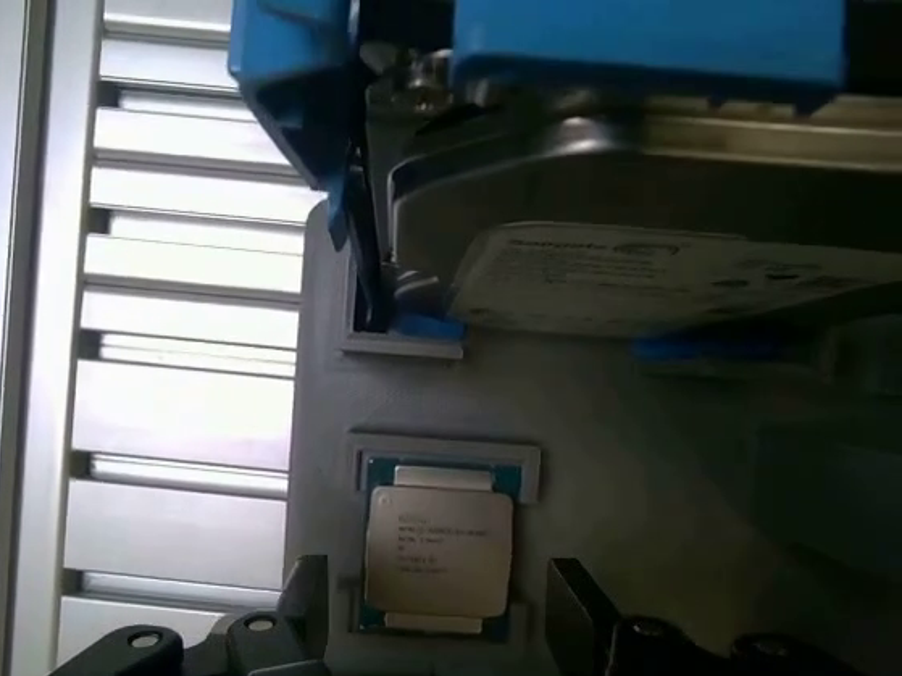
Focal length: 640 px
1. Moving the cpu and the hard drive only sideways so that one eclipses the other as seen from the camera, which gets eclipsed, the cpu or the hard drive?
The cpu
2. Was the camera aimed too far left to have the hard drive centred?
Yes
3. With x counting up from the image's left edge, would assigning the cpu's x to the hard drive by mistake give an x that is too small or too large?
Too small
4. Would the cpu need a longer hook than the hard drive to pull it in to the camera?
Yes
5. If you swept your eyes up from the bottom edge of the picture, which of the hard drive or the cpu would you come to first?
The cpu
